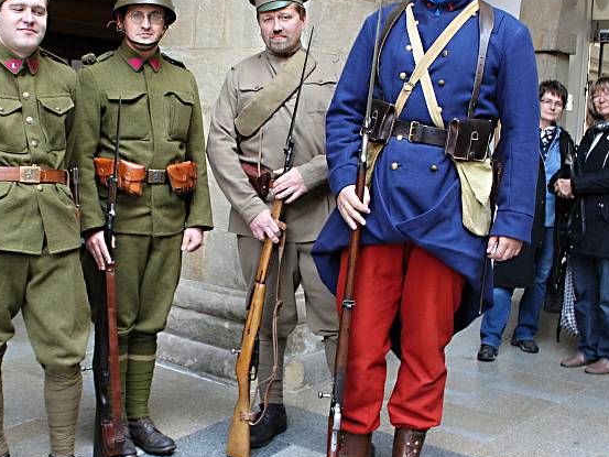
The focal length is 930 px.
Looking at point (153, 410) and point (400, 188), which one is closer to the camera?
point (400, 188)

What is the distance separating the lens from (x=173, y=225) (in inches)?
136

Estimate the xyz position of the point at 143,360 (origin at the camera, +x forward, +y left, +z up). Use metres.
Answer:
(3.56, 0.61, -0.50)

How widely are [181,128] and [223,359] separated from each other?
1.40 m

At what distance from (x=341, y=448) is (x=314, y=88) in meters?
1.32

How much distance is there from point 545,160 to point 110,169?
2.97 m

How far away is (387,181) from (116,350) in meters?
1.11

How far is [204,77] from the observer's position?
458cm

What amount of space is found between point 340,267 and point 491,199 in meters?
0.57

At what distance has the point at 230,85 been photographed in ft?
11.6

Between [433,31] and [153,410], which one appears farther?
[153,410]

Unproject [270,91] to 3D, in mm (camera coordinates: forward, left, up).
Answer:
(3466, 127, 508)

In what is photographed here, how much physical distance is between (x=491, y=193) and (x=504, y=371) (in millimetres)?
2204

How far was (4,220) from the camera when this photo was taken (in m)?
2.90

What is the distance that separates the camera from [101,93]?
3283mm

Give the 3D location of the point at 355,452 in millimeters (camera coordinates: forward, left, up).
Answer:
(3145, -171, -753)

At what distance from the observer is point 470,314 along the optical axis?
124 inches

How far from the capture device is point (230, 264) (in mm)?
4515

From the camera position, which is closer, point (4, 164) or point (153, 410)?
point (4, 164)

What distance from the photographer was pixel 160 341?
474 centimetres

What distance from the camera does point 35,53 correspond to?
3005 mm

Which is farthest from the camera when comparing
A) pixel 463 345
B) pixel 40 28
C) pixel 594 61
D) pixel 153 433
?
pixel 594 61

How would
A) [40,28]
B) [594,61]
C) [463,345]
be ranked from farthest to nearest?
[594,61] → [463,345] → [40,28]
